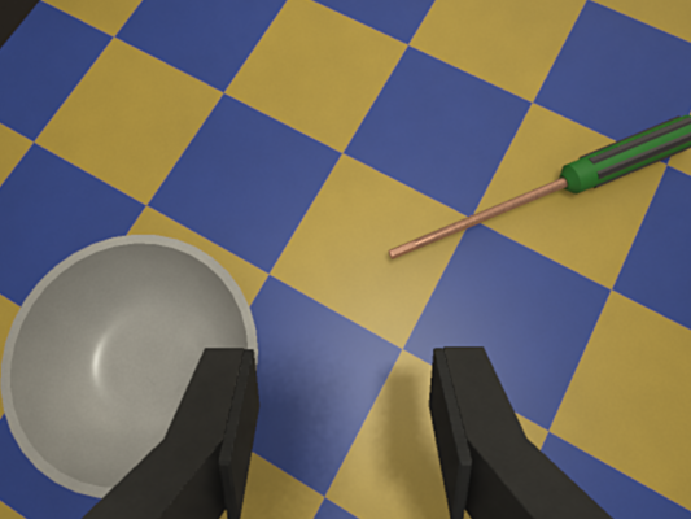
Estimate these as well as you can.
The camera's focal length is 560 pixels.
From the look of it, point (x=584, y=327) is 20 cm from the camera.
From the lens, the screwdriver near (x=587, y=171) is about 20 cm away.
The screwdriver near (x=587, y=171) lies at a distance from the bowl near (x=114, y=354) of about 18 cm.
The 3D distance between point (x=55, y=360) and point (x=587, y=365) comes to 18 cm.
The distance of point (x=309, y=449) from point (x=584, y=327) is about 11 cm.
The distance from the camera to the bowl near (x=114, y=354) is 20 cm.
Point (x=660, y=143) lies at a distance from point (x=633, y=292) of about 6 cm.
